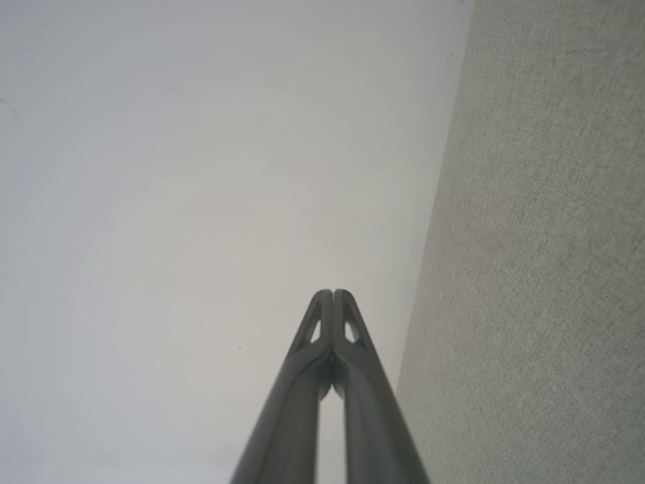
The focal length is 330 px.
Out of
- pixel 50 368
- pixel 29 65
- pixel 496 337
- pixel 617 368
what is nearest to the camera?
pixel 617 368

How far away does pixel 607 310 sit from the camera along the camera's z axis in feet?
0.462

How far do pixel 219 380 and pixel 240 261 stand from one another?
0.267 meters

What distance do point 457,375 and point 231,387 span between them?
50.7cm

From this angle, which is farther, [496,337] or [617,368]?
[496,337]

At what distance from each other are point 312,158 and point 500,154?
31.3cm

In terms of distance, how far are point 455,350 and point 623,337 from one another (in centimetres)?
17.9

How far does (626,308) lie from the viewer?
0.433 ft

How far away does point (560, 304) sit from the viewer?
0.554ft

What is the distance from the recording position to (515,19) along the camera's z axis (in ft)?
0.705

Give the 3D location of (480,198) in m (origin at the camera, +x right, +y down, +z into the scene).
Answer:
(0.126, -0.034, 0.260)

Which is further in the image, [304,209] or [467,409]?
[304,209]

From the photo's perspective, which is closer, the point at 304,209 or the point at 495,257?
the point at 495,257

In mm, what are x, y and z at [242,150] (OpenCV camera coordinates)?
(-119, -134, 489)

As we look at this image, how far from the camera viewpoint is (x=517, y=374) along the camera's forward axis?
8.09 inches

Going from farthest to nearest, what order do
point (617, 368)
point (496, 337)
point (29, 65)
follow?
point (29, 65) → point (496, 337) → point (617, 368)

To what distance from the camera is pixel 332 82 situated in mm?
464

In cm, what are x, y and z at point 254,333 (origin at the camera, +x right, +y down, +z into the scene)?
(-12.8, 17.2, 62.2)

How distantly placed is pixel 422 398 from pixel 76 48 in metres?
0.618

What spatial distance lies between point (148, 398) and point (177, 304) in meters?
0.232

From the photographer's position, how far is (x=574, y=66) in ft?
0.524

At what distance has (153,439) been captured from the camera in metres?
0.702

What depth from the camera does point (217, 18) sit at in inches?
16.72
